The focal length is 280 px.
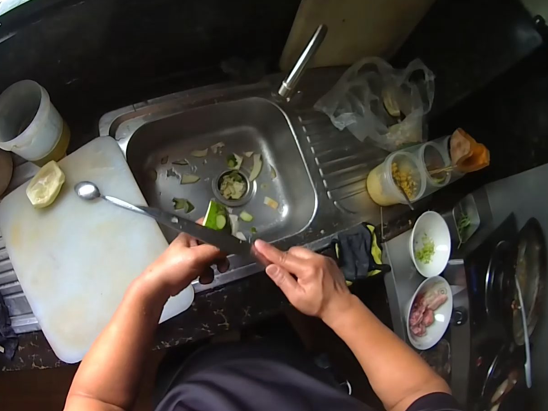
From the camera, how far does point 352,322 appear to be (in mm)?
382

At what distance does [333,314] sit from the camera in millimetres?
395

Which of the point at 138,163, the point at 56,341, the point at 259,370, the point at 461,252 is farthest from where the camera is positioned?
the point at 138,163

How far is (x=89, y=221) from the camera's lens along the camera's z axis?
0.456m

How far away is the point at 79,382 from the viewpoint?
26.3cm

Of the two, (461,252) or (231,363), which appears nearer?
(231,363)

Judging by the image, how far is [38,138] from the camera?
358 millimetres

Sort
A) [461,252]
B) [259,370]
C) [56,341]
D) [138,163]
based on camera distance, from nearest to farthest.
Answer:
[259,370]
[56,341]
[461,252]
[138,163]

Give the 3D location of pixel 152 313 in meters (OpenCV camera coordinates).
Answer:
(-0.173, 0.160, 0.356)

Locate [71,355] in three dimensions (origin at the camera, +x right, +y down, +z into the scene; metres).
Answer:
(-0.389, 0.310, 0.386)

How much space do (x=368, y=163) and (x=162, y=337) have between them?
25.14 inches

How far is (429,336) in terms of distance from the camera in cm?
56.2

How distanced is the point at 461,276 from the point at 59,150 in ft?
3.230

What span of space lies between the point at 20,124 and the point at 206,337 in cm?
62.4

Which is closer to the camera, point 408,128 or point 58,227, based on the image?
point 58,227

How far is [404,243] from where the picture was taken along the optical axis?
62.0 centimetres

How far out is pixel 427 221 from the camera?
0.638 metres

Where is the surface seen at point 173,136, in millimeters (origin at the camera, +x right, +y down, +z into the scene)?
(-274, -193, 719)

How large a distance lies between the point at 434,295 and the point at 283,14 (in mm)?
750

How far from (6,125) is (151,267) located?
46.3cm

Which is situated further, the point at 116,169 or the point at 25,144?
the point at 116,169

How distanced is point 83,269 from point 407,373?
0.599 metres

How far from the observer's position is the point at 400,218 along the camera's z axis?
0.684 m
